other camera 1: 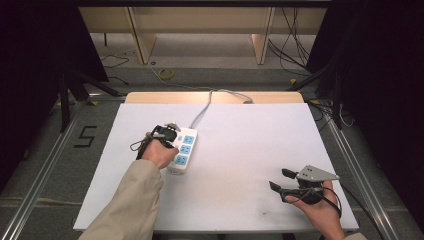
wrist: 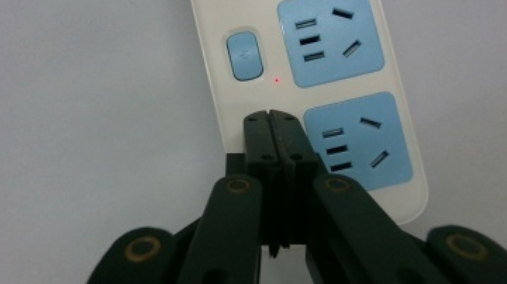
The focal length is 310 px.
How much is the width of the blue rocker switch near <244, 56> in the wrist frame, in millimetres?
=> 12 mm.
